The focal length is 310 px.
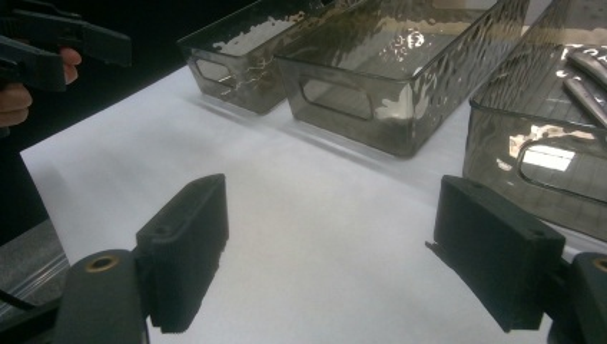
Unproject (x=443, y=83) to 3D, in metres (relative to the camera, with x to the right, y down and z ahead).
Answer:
(0.118, -0.074, 0.260)

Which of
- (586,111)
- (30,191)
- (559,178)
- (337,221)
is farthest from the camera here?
(30,191)

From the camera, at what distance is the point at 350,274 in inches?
8.17

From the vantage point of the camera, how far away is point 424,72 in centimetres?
22.7

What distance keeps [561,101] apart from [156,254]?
356mm

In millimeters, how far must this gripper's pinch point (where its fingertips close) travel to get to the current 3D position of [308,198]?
153

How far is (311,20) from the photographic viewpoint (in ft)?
1.240

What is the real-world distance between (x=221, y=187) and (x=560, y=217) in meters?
0.213

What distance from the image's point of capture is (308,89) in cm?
30.4

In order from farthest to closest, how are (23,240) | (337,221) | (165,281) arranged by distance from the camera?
(23,240) → (337,221) → (165,281)

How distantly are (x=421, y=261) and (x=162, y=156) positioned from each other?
299 millimetres

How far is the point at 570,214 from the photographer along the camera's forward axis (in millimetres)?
188

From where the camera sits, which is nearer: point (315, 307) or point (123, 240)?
point (315, 307)

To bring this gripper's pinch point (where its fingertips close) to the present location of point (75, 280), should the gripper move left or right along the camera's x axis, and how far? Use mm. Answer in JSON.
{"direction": "left", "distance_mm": 51}

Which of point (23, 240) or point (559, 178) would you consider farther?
point (23, 240)

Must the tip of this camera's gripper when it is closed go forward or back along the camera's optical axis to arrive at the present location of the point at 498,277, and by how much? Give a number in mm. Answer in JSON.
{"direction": "back", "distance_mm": 40}

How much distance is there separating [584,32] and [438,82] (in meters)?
0.217

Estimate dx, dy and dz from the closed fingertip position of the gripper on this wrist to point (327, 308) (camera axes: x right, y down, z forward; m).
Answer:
(0.006, 0.079, 0.082)

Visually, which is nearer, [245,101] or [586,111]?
[586,111]

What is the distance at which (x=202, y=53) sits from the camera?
0.378 meters

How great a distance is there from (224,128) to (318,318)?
0.260 m

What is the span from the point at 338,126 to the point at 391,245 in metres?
0.135

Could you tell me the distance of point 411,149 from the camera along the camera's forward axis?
26.6 centimetres

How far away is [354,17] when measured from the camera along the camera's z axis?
0.376 meters

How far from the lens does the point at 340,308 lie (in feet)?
0.631

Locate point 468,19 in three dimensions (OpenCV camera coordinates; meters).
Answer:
(0.214, -0.197, 0.399)

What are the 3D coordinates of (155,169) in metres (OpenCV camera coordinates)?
(-0.166, -0.003, 0.348)
